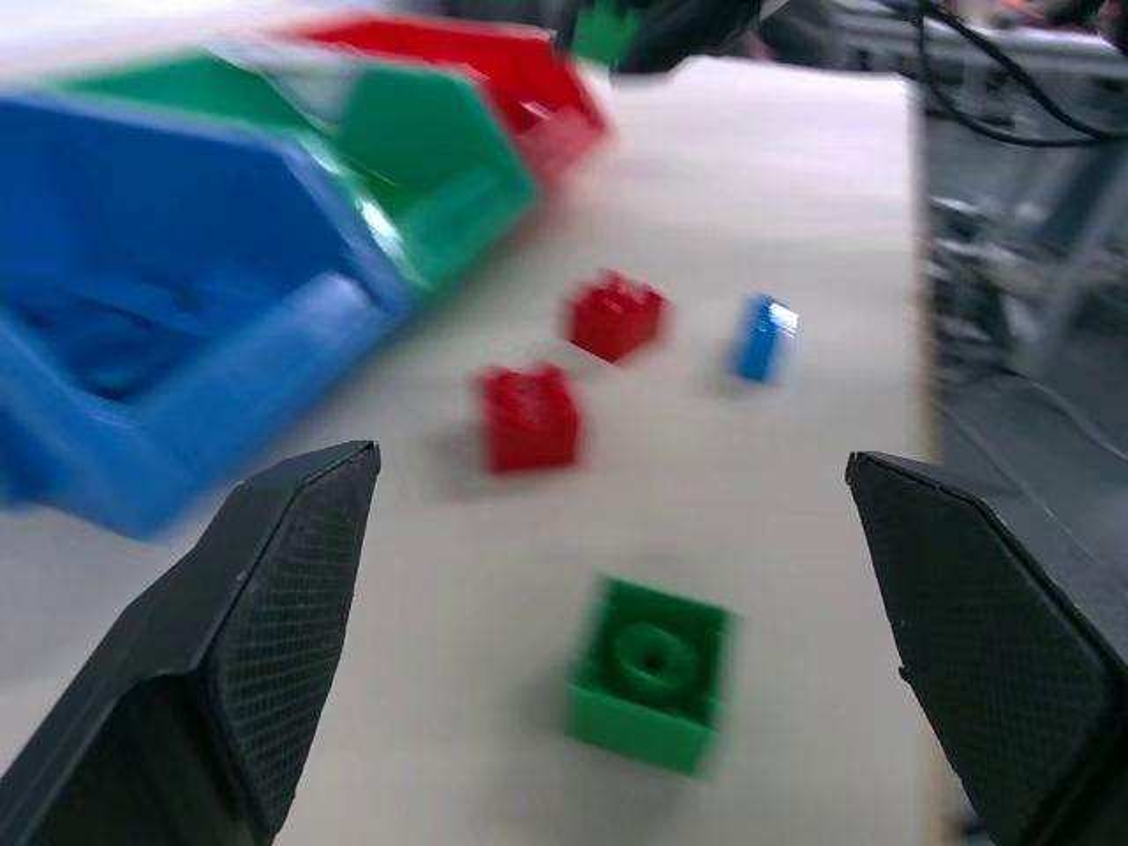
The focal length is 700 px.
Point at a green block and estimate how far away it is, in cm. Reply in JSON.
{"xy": [644, 691], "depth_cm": 14.6}
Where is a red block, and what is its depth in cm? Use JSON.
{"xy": [531, 413], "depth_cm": 21.8}
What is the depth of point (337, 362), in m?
0.214
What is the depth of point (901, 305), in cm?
31.4
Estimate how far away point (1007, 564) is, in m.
0.068
